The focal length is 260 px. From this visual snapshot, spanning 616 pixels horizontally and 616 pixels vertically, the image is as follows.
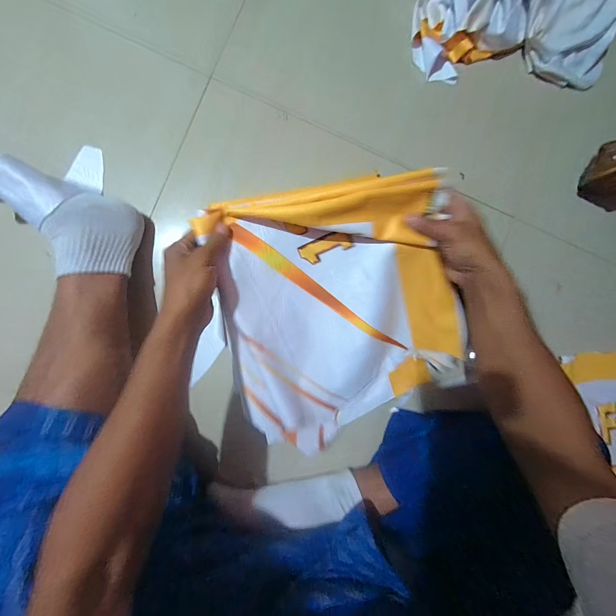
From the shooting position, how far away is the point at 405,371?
487 millimetres

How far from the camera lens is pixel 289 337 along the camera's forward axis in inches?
14.98

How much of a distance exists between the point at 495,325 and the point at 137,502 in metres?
0.414

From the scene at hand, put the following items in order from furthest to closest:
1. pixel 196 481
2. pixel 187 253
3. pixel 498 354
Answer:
pixel 196 481, pixel 498 354, pixel 187 253

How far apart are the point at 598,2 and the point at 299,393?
829 mm

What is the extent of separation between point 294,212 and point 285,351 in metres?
0.191

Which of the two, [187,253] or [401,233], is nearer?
[187,253]

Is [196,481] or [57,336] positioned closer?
[57,336]

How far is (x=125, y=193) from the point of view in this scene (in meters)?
0.438

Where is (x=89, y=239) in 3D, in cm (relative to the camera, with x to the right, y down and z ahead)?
(-30.3, -9.5, 36.1)

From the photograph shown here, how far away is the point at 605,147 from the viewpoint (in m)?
0.454

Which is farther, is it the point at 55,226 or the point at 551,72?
the point at 551,72

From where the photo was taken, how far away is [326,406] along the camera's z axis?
43.7 centimetres

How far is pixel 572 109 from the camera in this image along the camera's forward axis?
0.804 metres

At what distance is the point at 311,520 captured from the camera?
15.01 inches

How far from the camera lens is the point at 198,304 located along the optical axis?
0.935 ft

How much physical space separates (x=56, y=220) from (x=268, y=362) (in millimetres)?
336

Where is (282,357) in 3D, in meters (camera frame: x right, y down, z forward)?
(-0.038, 0.072, 0.379)

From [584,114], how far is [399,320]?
0.962 metres

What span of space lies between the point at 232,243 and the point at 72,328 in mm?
220

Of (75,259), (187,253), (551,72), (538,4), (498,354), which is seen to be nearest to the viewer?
(187,253)

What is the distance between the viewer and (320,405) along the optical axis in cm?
43.1

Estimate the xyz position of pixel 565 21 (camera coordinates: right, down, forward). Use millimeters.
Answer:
(444, -493, 449)
